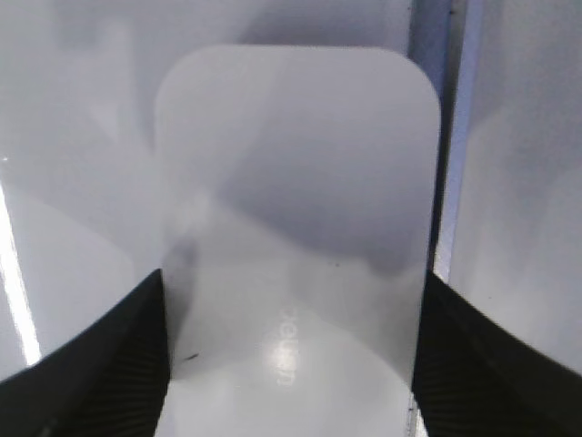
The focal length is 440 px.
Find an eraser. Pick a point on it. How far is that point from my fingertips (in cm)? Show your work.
Where the fingertips would meet: pixel (288, 295), depth ≈ 12.1 cm
Eraser: pixel (296, 209), depth ≈ 9.7 cm
Ahead = object depth - fingertip depth = 9.7 - 12.1 = -2.4 cm
Right of the fingertips ≈ 0.2 cm
Down from the fingertips ≈ -2.4 cm
Total distance = √(ahead² + right² + down²) = √((-2.4)² + 0.2² + (-2.4)²) = 3.4 cm
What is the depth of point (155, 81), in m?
0.12
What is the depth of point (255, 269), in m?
0.10
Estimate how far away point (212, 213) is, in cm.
9.8
